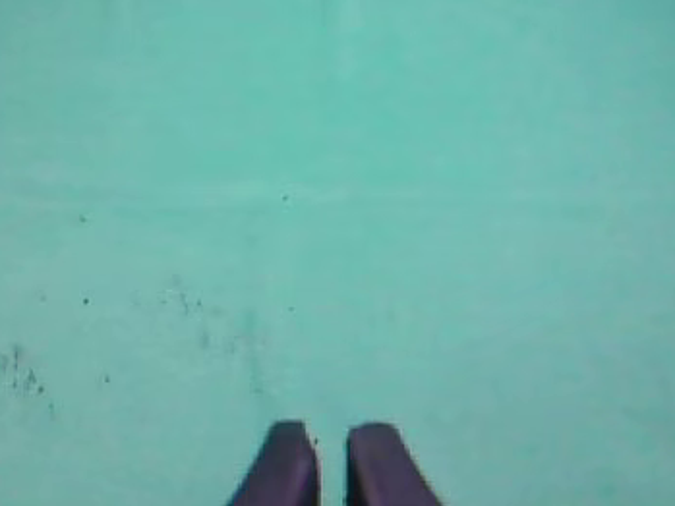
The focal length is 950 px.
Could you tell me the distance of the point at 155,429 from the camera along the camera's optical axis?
1.015 feet

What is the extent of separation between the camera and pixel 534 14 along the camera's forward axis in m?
0.511

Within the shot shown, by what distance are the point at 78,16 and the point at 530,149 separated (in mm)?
293

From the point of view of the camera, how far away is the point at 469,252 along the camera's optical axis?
36.6cm

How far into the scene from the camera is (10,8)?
57.0 cm

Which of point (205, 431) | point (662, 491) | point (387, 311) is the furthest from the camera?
point (387, 311)

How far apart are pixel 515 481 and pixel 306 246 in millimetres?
132

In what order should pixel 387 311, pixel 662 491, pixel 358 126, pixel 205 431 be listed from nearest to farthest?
1. pixel 662 491
2. pixel 205 431
3. pixel 387 311
4. pixel 358 126

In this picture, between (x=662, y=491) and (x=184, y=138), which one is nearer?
(x=662, y=491)

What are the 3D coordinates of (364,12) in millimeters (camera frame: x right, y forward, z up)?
(15, 530, 136)

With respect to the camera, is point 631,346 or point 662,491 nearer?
point 662,491

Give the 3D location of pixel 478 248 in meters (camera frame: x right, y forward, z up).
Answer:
(0.055, 0.367, 0.002)

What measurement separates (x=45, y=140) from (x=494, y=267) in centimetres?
22.8

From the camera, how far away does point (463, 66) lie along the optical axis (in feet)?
1.556

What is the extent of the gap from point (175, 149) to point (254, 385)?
15.5cm

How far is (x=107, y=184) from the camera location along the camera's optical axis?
420 millimetres

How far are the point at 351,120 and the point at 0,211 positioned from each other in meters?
0.162

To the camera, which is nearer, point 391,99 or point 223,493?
point 223,493

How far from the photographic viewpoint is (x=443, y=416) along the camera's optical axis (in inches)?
12.02

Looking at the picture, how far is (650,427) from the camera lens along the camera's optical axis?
29.6 centimetres

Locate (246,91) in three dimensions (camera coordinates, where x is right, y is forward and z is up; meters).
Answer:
(-0.046, 0.473, 0.081)

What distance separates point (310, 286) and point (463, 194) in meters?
0.081

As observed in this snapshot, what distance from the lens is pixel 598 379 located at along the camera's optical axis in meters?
0.312
